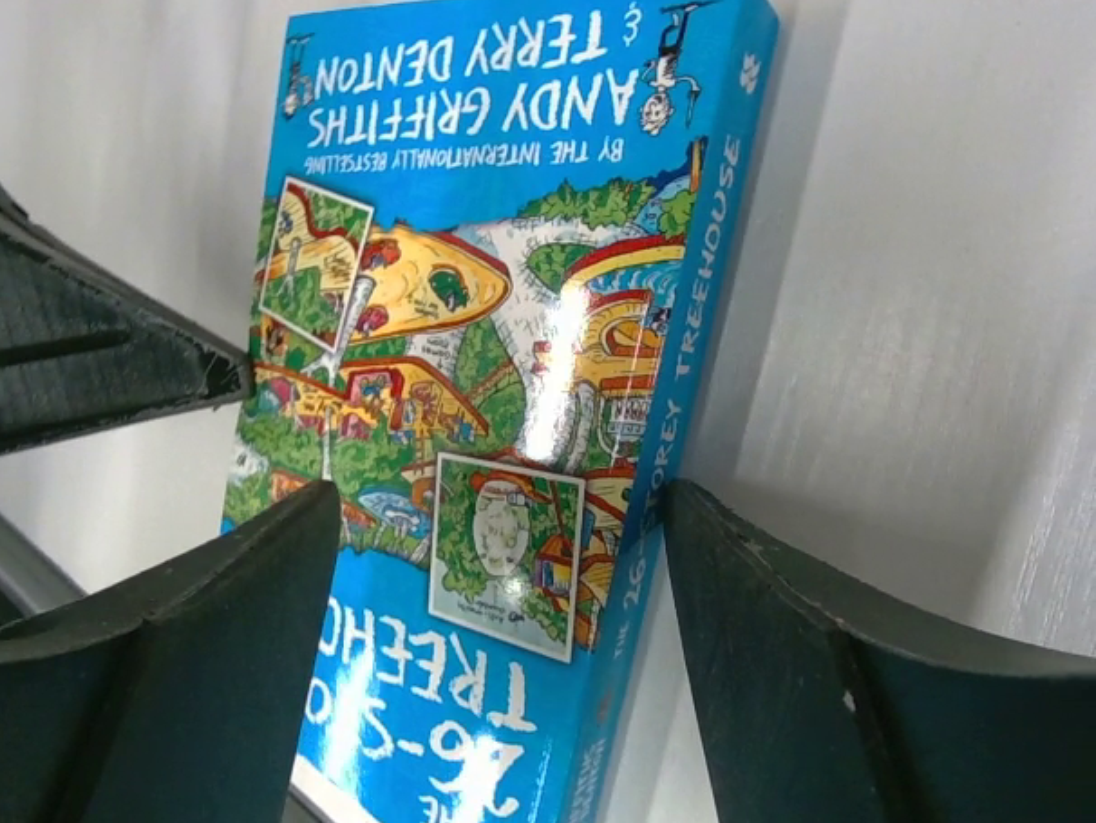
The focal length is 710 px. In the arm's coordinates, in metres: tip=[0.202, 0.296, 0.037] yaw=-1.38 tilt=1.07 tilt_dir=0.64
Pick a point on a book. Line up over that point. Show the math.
Book: pixel (507, 172)
Going straight down, the gripper lands at: (512, 495)
Offset right in the picture ≈ 0.000 m
Offset up in the picture ≈ 0.069 m
Picture right, in the arm's axes = (cos(yaw), sin(yaw)) = (cos(-1.38), sin(-1.38)) = (0.190, -0.982)
Picture up, in the arm's axes = (-sin(yaw), cos(yaw)) = (0.982, 0.190)
Move = offset right × picture right + offset up × picture up = 0.000 × (0.190, -0.982) + 0.069 × (0.982, 0.190) = (0.068, 0.013) m
Goal = tip + move = (0.202, 0.296) + (0.068, 0.013) = (0.270, 0.309) m
Distance to move = √(0.068² + 0.013²) = 0.069 m
Already lined up (within 0.02 m)? 0.069 ≥ 0.02, so no
